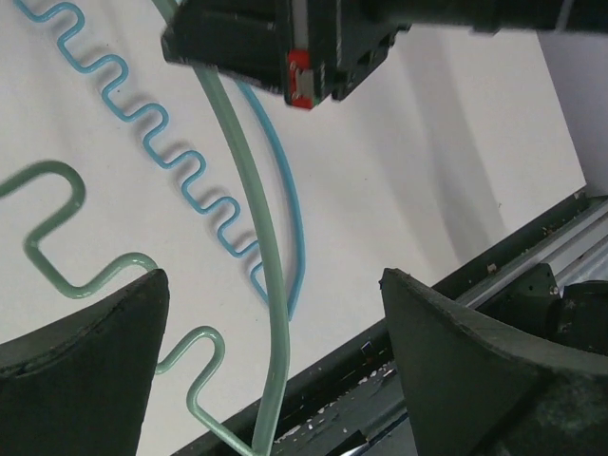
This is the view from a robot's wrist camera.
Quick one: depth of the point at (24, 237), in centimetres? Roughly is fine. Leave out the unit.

28

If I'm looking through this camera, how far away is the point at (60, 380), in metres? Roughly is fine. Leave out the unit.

0.07

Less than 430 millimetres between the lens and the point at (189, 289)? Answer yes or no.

yes

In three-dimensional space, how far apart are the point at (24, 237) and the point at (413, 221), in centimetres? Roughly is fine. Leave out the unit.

37

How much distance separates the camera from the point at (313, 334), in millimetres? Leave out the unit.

385

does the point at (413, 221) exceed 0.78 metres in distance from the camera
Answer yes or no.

no

